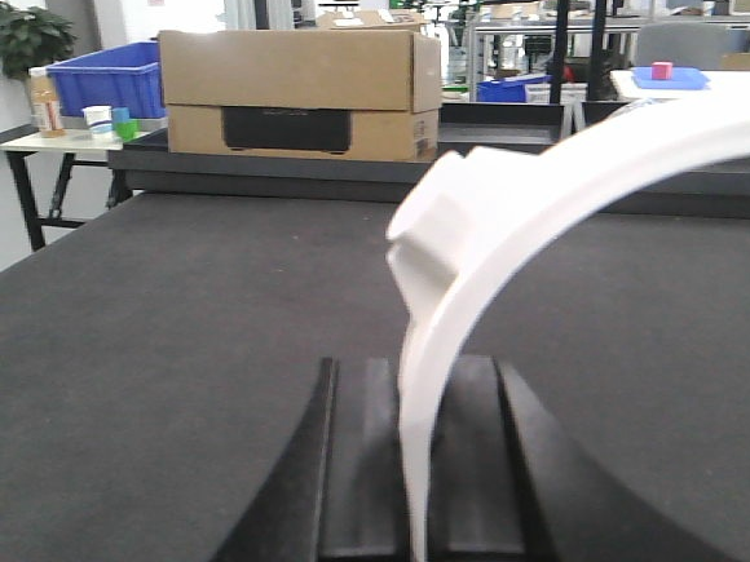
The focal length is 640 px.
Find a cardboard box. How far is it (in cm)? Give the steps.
Location: (299, 89)
Edge pixels: (163, 95), (441, 95)
Size in the image = 441 - 163 = 278 px
True size: about 49.3 cm
Depth = focal length * true size / size in the image = 640 * 49.3 / 278 = 113.5 cm
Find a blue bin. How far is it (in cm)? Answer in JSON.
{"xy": [105, 78], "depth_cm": 172.3}
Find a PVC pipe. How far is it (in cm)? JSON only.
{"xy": [582, 189], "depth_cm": 8.4}
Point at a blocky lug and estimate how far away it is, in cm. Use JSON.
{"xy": [433, 218], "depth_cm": 9.3}
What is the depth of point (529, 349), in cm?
68.7
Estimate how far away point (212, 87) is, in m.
1.115
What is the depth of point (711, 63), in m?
2.608
